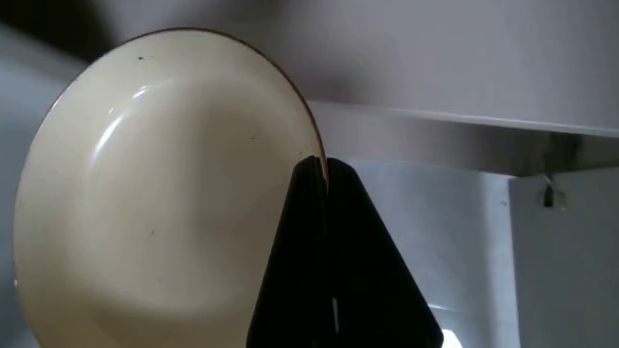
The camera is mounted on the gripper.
* **the shallow bowl at pixel (x=162, y=200) observed depth:** 15.9 cm
* **depth of the spot at (x=405, y=4):** 22.9 cm
* **the spot at (x=444, y=235) distance from viewpoint:** 58.9 cm
* **the spot at (x=413, y=12) depth estimate:** 22.8 cm
* **the spot at (x=117, y=185) vs the spot at (x=548, y=293) farther:** The spot at (x=548, y=293)
* **further back: the spot at (x=430, y=93) or the spot at (x=86, y=257):** The spot at (x=430, y=93)
